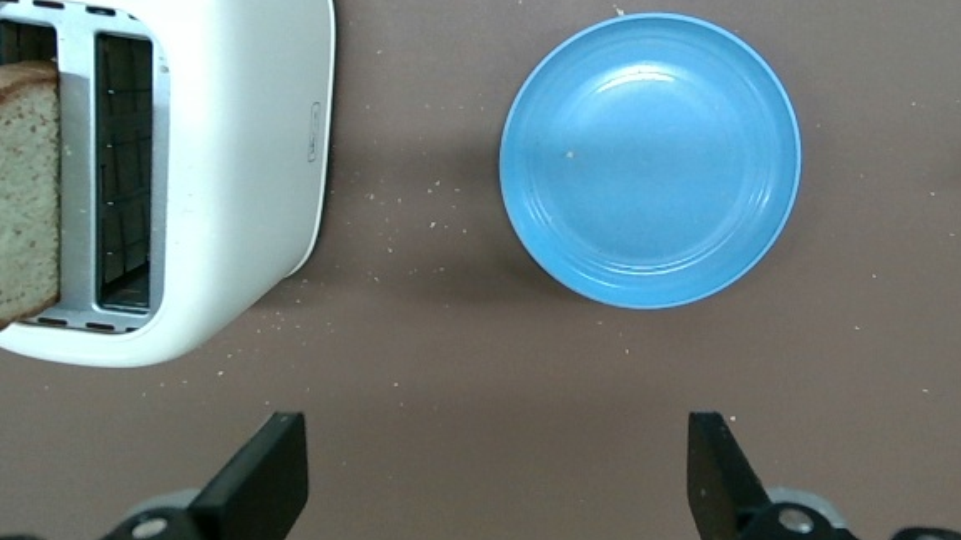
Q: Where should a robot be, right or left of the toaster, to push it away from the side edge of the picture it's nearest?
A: Left
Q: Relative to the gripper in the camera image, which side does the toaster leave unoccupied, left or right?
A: Right
